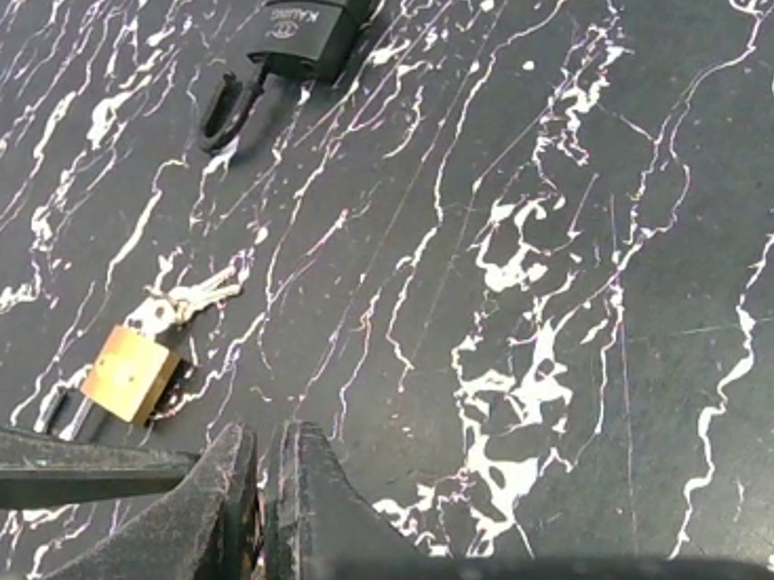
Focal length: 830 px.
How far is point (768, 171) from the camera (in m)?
0.288
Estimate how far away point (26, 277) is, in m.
0.510
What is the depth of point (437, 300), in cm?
34.1
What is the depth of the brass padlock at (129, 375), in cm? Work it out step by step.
Physical size ≈ 3.9 cm
Edge pixels: (110, 412), (149, 340)
Apparent size = √((149 − 110)² + (412 − 340)²) = 82 px
Depth = focal length × physical size / apparent size = 830 × 3.9 / 82 = 39.5 cm
